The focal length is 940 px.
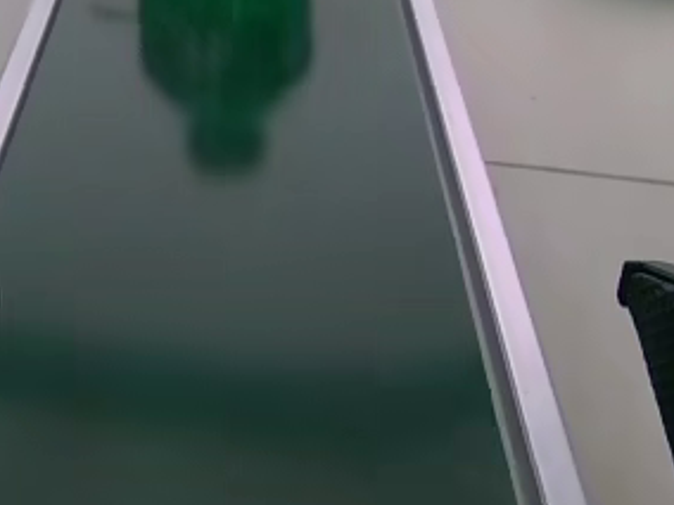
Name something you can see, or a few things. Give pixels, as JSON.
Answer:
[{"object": "smooth dark-green conveyor", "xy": [250, 344]}]

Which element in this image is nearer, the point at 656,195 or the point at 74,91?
the point at 74,91

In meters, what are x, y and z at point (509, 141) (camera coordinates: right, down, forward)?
(0.054, -0.036, 0.305)

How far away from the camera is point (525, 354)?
0.142 meters

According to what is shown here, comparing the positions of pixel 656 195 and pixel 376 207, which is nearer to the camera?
pixel 376 207

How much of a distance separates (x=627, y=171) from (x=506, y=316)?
0.537 feet

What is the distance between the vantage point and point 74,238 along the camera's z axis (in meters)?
0.150

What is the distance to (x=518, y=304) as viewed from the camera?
150 millimetres

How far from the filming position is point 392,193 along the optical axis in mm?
168

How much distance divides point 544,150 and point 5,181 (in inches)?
7.45

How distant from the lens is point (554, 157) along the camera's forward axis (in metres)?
0.299

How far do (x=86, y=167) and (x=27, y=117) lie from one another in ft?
0.070

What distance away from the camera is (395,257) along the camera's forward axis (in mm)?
156

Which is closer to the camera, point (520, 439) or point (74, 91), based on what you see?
point (520, 439)

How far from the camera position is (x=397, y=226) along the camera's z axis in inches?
6.35

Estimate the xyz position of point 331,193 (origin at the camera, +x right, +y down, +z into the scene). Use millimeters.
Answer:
(-1, -10, 166)

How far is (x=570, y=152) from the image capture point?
301 millimetres
